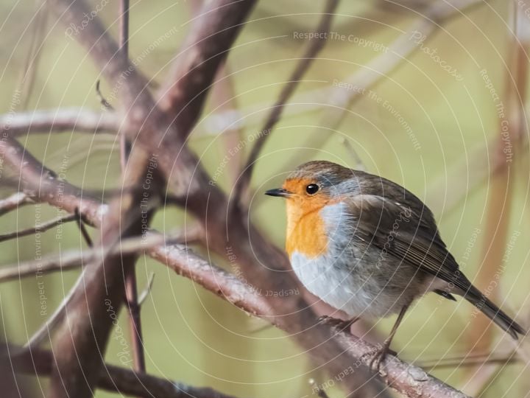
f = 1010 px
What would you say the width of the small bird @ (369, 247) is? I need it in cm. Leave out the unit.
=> 6.8
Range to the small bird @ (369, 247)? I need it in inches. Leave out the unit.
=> 18.0
